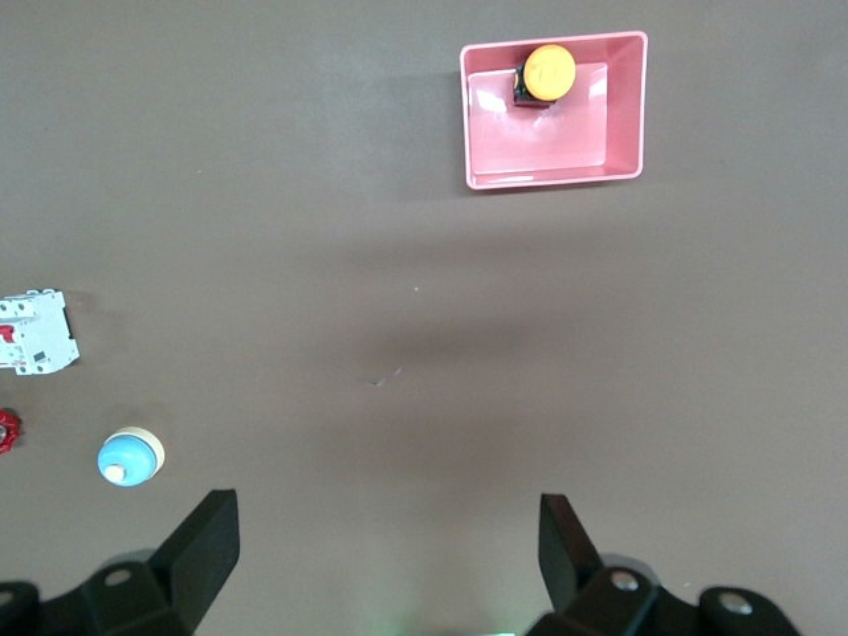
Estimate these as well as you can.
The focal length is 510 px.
Horizontally, the gripper falls on this side of the yellow cap at (549, 69) in the photo: left
With respect to the fingertips, the pink bin at (587, 138) shows up on the right side of the frame.
